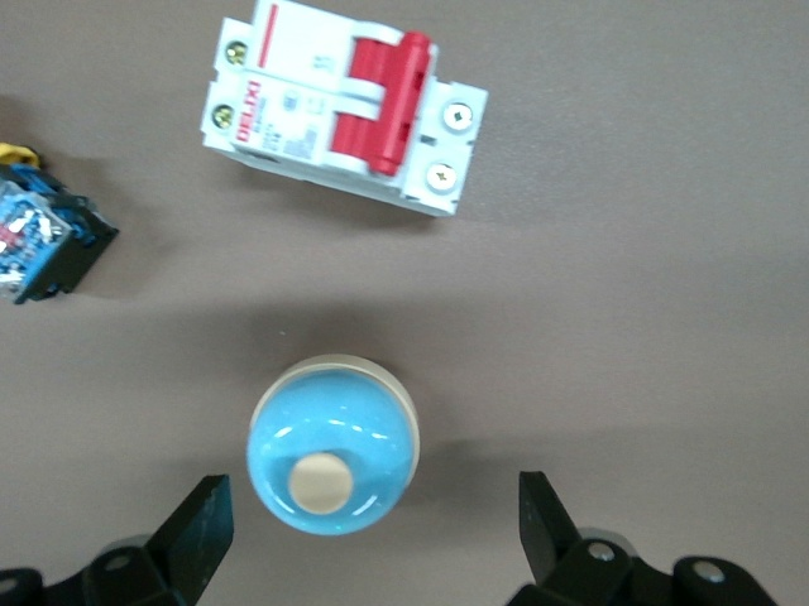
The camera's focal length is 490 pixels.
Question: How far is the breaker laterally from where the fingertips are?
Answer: 0.4 cm left.

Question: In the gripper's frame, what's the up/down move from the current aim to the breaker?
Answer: 11.0 cm up.

